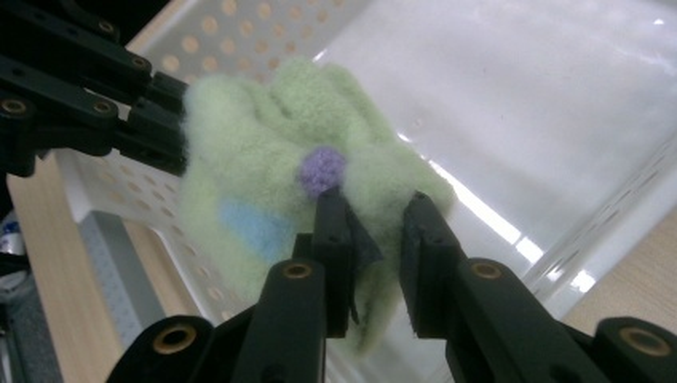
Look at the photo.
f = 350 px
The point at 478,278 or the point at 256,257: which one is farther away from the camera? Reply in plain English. It would be the point at 256,257.
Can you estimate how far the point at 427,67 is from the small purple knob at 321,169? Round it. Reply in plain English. About 15 centimetres, straight-line.
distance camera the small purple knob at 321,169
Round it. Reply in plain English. 10 centimetres, roughly.
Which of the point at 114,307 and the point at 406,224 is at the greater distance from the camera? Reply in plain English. The point at 114,307, I'd say.
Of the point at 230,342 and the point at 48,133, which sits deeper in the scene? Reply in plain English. The farther one is the point at 48,133.
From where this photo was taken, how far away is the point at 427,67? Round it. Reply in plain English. About 21 centimetres from the camera.
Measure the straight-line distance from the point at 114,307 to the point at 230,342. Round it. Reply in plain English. About 9 centimetres.
